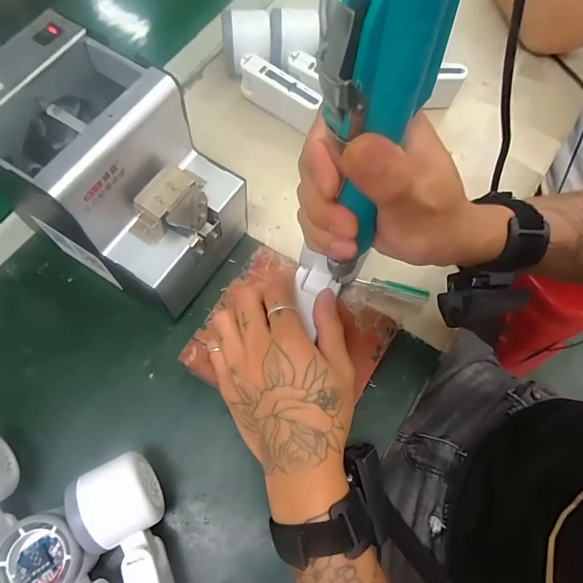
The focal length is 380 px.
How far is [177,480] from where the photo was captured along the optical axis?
302mm

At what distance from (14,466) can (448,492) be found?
43.4 cm

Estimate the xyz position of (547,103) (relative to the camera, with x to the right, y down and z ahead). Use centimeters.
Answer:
(30.3, -21.8, 50.7)

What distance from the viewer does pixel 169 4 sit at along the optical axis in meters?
1.516

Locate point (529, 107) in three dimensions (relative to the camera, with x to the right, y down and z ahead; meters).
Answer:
(0.279, -0.211, 0.501)

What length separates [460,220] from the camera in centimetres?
24.5

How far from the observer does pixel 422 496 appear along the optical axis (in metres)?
0.423

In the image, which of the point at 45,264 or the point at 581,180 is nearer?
the point at 45,264

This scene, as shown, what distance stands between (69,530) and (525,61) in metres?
0.680

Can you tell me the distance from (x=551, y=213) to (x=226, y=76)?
38.9 cm

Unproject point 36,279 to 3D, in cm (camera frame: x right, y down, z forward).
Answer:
(-25.2, -0.9, 36.6)

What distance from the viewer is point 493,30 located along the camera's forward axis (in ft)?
1.840

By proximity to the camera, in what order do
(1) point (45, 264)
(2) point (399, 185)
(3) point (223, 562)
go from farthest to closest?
(1) point (45, 264) → (3) point (223, 562) → (2) point (399, 185)

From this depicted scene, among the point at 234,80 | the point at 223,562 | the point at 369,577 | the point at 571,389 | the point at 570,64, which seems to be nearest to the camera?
the point at 369,577

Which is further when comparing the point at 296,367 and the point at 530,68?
the point at 530,68

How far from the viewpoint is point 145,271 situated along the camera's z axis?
297 mm

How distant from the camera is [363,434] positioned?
334 millimetres

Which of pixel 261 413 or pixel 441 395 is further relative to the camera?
pixel 441 395

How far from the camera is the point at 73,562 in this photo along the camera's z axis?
0.235 metres

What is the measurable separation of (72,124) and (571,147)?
1.983 ft

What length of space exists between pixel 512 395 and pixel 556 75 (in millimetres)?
396

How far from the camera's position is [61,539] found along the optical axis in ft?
0.779

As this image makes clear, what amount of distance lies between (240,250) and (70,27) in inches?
8.28
